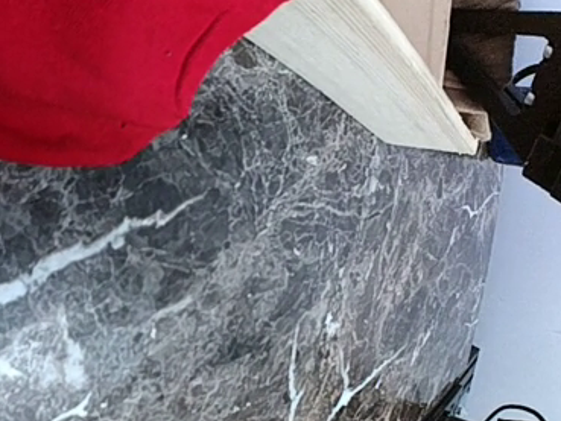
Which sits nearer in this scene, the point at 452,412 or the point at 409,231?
the point at 409,231

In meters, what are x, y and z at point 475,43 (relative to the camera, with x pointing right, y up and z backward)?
(0.091, 0.076, -0.222)

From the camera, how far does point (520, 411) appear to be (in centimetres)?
69.3

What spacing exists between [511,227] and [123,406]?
0.660 metres

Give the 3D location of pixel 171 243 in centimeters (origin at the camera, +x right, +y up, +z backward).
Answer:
(-3.5, -1.1, -16.3)

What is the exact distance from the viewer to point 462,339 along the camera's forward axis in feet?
1.963

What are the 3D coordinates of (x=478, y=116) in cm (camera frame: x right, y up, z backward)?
(9.8, 4.6, -24.2)

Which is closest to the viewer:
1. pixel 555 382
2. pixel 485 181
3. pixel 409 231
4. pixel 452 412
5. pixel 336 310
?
pixel 336 310

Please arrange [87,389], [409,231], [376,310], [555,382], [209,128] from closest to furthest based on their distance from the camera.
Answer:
[87,389], [209,128], [376,310], [409,231], [555,382]

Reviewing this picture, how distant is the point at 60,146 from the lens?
0.116m

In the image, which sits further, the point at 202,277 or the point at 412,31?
the point at 412,31

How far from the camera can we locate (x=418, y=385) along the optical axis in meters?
0.463

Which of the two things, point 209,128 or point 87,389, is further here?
point 209,128

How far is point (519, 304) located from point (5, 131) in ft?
2.401

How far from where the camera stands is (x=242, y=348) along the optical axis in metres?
0.207

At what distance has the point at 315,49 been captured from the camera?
0.174m

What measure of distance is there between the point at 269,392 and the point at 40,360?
0.423ft

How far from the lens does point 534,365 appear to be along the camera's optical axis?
2.241ft

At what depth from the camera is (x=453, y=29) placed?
22.6cm

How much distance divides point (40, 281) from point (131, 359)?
0.046 m

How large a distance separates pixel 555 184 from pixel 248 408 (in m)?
0.157

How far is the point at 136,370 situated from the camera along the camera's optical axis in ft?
0.519

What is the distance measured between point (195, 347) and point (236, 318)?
0.076 feet
